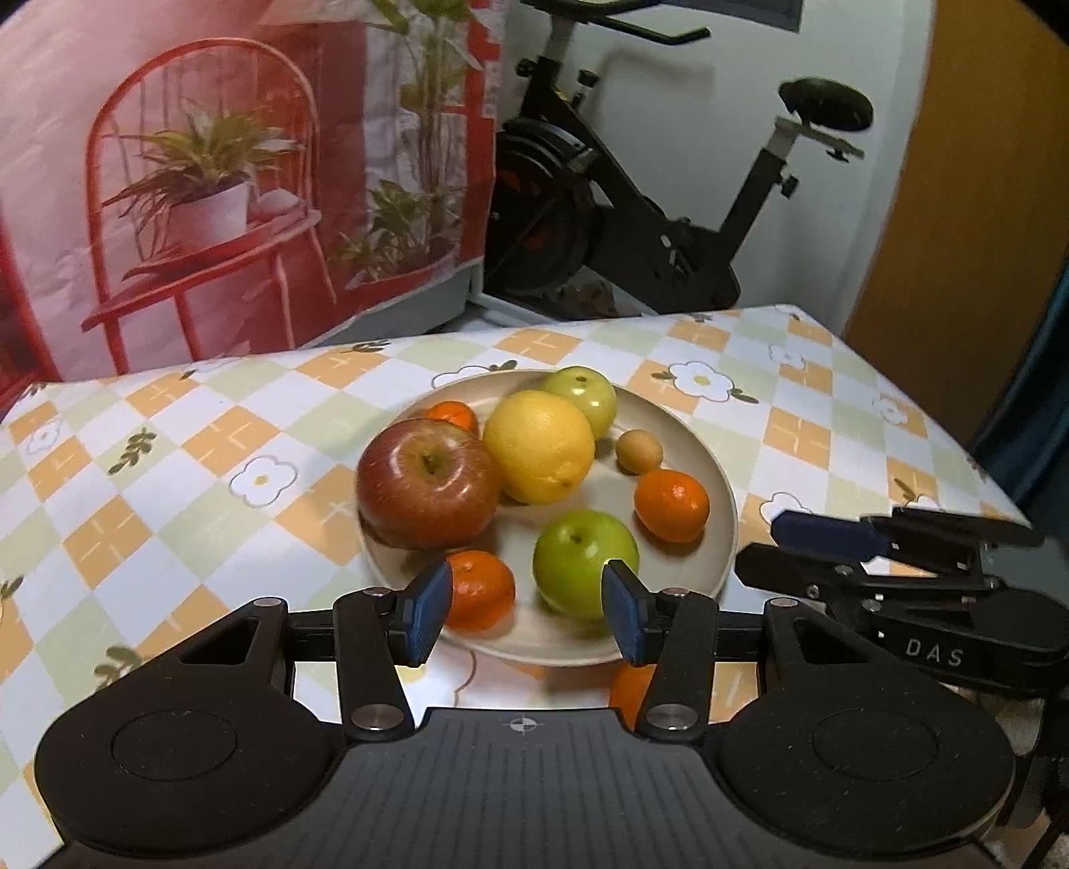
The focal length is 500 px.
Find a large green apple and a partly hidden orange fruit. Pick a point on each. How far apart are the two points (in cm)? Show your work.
Large green apple: at (573, 547), depth ~ 19.9 cm
Partly hidden orange fruit: at (669, 499), depth ~ 23.9 cm
Offset in the image plane ~ 5.4 cm
Depth offset = 23.9 - 19.9 = 4.0 cm
Total distance = sqrt(offset in the image plane**2 + depth offset**2) = sqrt(5.4**2 + 4.0**2) = 6.7 cm
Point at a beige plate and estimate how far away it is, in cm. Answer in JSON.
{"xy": [536, 635], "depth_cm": 21.4}
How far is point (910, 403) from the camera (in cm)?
39.7
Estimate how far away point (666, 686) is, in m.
0.067
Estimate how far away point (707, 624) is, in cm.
8.9
